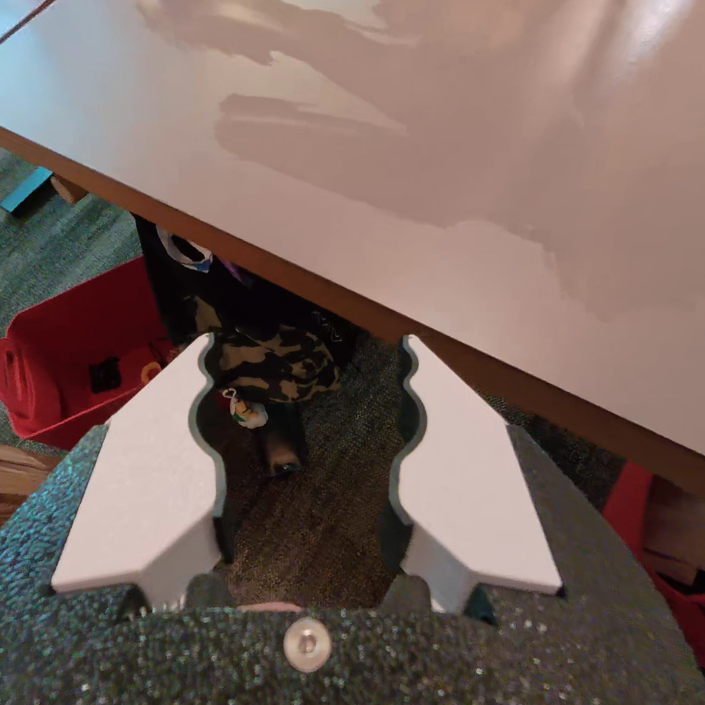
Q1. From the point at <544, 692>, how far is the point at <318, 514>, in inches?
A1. Approximately 33 in.

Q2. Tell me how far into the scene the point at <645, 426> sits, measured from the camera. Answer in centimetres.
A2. The depth is 16 cm.

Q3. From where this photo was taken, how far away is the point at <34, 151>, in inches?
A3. That's 11 in.

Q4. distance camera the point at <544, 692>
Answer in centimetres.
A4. It's 5 cm away.

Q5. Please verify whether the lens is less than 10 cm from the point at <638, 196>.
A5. no

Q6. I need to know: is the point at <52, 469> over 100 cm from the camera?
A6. no

